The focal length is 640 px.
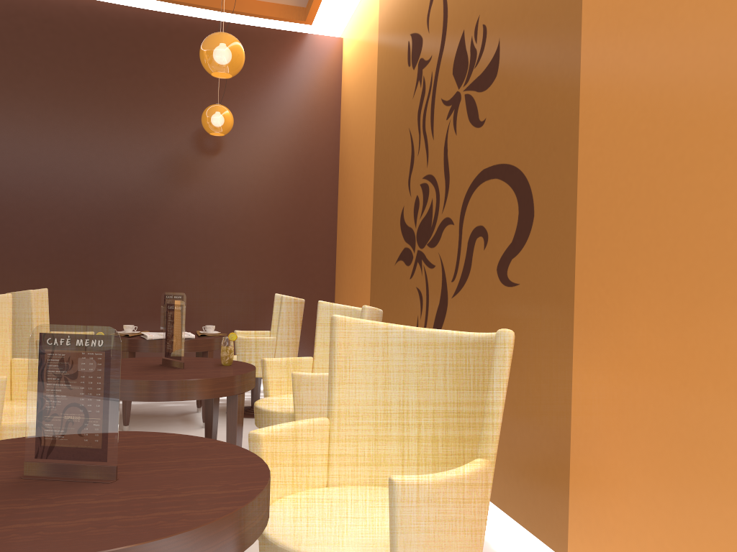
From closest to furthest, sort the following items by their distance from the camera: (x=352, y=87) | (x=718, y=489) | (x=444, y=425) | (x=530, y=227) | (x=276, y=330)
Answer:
(x=718, y=489)
(x=444, y=425)
(x=530, y=227)
(x=276, y=330)
(x=352, y=87)

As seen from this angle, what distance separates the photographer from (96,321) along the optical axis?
20.3ft

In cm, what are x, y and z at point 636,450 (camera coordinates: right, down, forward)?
(86, 56, 205)

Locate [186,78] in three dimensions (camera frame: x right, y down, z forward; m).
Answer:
(-1.85, -2.00, 6.48)

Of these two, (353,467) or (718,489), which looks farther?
(353,467)

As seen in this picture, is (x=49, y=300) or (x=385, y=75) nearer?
(x=385, y=75)

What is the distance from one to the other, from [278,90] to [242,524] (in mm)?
6056

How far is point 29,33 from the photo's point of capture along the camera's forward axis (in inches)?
234

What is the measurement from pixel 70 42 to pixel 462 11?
424cm

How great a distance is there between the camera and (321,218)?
22.5 ft

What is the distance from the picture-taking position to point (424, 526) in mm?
1492

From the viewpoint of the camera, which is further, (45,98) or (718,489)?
(45,98)

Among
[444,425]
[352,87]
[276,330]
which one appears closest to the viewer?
[444,425]

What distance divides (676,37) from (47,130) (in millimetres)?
5707

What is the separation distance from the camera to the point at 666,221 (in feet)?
6.40

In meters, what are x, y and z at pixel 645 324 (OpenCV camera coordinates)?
(0.88, 0.15, 2.03)

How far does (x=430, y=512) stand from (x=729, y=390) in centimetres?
88

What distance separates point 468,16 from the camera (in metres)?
3.52

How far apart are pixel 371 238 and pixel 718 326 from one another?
12.7 feet

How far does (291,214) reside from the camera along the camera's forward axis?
267 inches

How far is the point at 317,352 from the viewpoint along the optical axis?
383 centimetres

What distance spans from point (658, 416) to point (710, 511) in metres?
0.30

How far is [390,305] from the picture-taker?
190 inches
